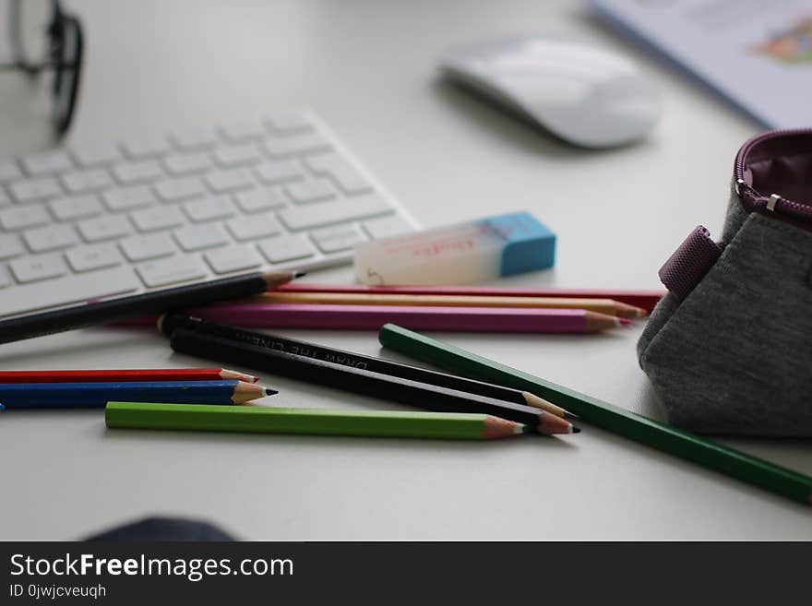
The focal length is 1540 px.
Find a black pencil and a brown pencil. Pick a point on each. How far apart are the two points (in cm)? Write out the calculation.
Black pencil: pixel (357, 361), depth ~ 44.6 cm
Brown pencil: pixel (455, 303), depth ~ 47.5 cm
Difference in the image plane ~ 3.4 cm
Depth difference = 47.5 - 44.6 = 2.9 cm
Distance = sqrt(difference in the image plane**2 + depth difference**2) = sqrt(3.4**2 + 2.9**2) = 4.5 cm
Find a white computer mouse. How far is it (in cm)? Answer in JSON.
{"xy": [562, 87], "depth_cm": 59.4}
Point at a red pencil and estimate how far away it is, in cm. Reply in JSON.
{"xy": [489, 291], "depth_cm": 48.3}
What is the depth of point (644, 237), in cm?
53.0
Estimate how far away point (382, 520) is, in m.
0.405
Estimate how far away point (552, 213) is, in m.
0.548
